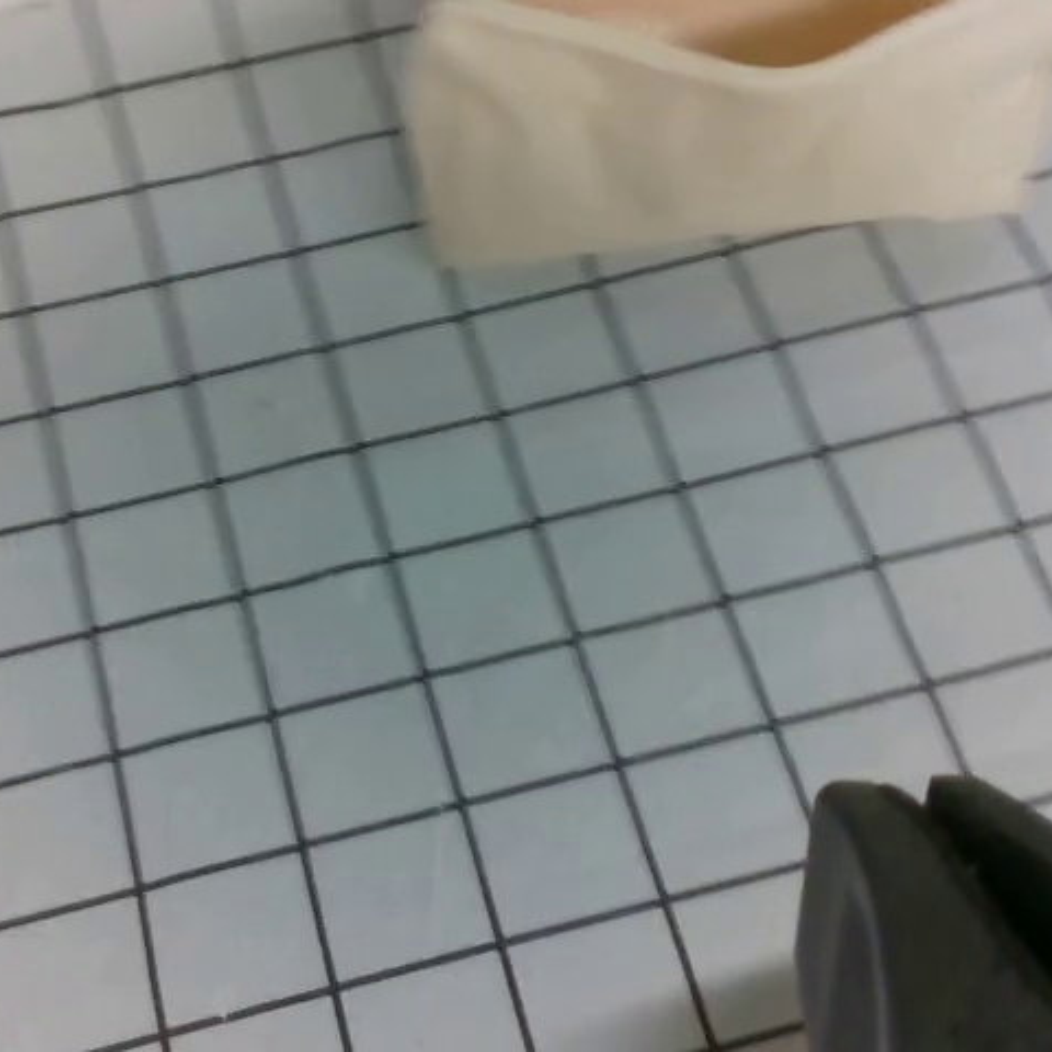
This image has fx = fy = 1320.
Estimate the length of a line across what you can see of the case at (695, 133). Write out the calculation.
Real size ≈ 21.0 cm
Edge pixels: (408, 133), (1046, 133)
Size in the image = 1046 − 408 = 638 px
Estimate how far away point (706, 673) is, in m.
0.41
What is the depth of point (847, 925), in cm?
10.1
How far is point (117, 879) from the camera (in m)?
0.40
